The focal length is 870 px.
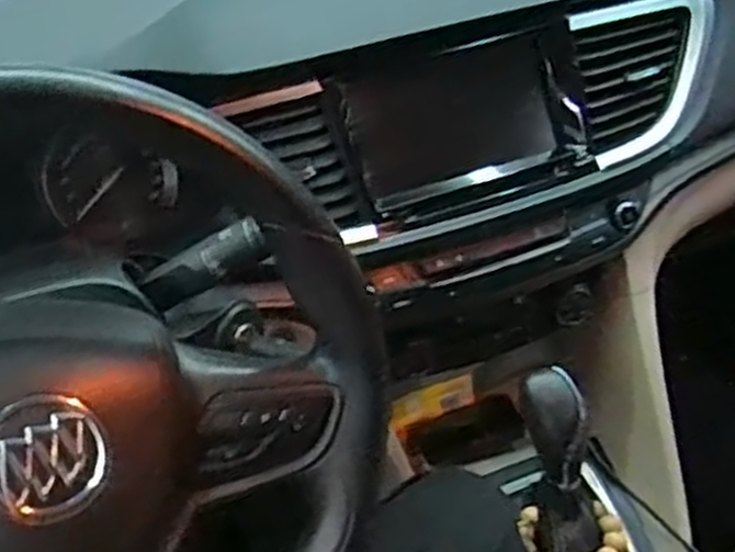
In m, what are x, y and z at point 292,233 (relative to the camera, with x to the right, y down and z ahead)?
(-0.041, -0.023, 0.469)

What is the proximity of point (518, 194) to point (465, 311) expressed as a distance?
11.2 centimetres

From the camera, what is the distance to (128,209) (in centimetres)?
70.8

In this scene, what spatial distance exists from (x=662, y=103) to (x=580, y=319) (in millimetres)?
199

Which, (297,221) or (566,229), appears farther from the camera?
(566,229)

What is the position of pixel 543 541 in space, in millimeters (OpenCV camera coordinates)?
(146, 220, 725)

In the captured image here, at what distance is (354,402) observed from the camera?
0.48 m

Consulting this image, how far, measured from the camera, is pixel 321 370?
48.0 centimetres

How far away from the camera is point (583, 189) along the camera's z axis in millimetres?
723

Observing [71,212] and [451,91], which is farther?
[451,91]

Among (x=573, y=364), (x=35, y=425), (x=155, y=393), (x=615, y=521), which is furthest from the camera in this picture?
(x=573, y=364)

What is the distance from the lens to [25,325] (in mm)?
449

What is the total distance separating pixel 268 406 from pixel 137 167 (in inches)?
11.91

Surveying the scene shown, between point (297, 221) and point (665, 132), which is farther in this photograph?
point (665, 132)

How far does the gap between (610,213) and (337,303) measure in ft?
1.15

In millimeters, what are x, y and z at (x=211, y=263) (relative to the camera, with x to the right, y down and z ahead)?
(-99, -8, 548)

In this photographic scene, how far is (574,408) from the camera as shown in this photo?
2.272 ft

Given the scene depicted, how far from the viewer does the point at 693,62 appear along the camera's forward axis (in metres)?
0.76

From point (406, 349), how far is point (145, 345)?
1.140ft

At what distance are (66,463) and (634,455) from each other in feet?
1.71

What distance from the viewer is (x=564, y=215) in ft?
2.39

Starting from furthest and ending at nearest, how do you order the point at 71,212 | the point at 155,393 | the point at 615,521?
the point at 615,521 → the point at 71,212 → the point at 155,393

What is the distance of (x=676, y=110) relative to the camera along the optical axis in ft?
2.47
